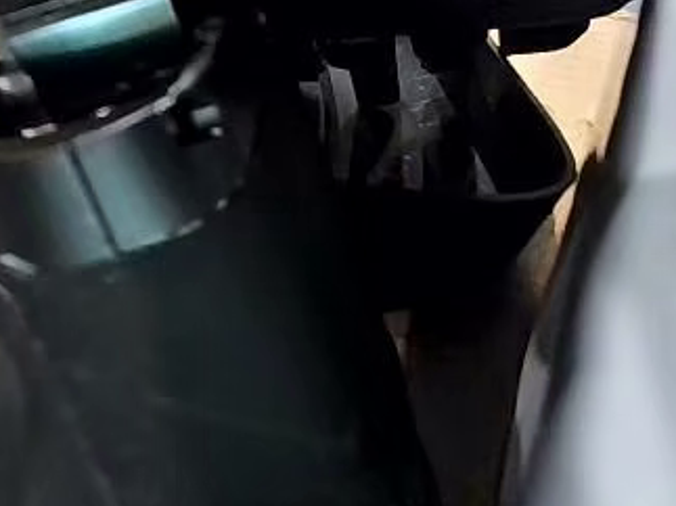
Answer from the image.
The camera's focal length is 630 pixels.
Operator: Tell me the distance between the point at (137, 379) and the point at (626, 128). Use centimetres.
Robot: 7.9 centimetres
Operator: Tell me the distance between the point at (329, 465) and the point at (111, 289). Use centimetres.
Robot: 3.2 centimetres
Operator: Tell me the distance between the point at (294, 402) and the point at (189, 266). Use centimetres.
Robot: 2.0 centimetres
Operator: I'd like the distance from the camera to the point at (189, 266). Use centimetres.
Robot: 6.0 centimetres
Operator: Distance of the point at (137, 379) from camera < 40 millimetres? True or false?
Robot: false
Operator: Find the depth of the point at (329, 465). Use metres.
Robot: 0.075 metres
